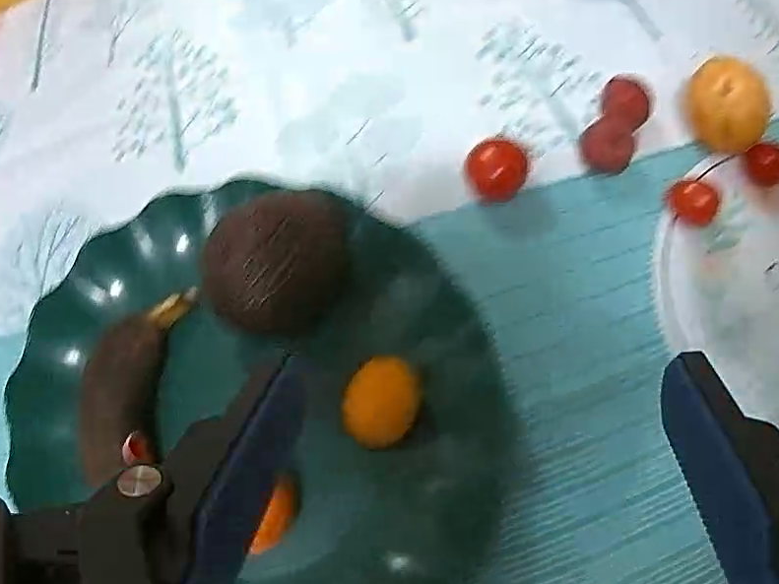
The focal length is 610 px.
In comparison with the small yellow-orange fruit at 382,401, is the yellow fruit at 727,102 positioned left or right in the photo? right
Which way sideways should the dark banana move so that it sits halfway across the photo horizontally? right
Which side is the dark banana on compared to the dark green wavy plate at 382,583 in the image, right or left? left
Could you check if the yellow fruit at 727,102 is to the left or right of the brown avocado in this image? right
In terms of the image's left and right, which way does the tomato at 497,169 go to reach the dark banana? left
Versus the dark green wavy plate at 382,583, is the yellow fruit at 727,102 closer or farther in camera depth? farther
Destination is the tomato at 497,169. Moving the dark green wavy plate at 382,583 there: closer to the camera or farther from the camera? farther
